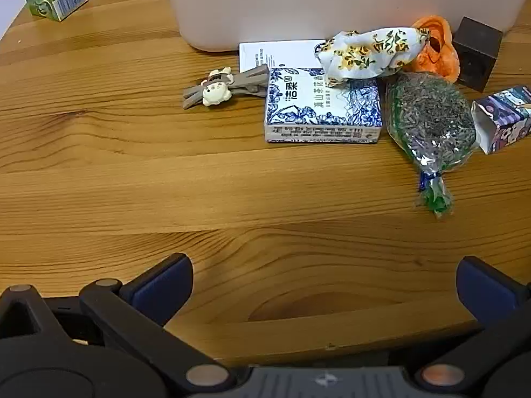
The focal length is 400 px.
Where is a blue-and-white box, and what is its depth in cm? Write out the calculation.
Location: (323, 112)
Edges: (265, 104), (379, 106)
Size in the image = sqrt((379 - 265)^2 + (106 - 104)^2) = 114 px
True size: about 6.3 cm
Depth = focal length * true size / size in the image = 400 * 6.3 / 114 = 22.1 cm
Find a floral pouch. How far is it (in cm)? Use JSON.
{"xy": [369, 55], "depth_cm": 20.8}
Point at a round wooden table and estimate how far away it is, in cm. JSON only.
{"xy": [110, 187], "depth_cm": 20.5}
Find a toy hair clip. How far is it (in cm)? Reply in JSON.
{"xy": [223, 85], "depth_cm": 23.5}
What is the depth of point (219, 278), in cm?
18.0
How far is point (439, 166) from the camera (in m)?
0.21
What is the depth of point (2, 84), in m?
0.26
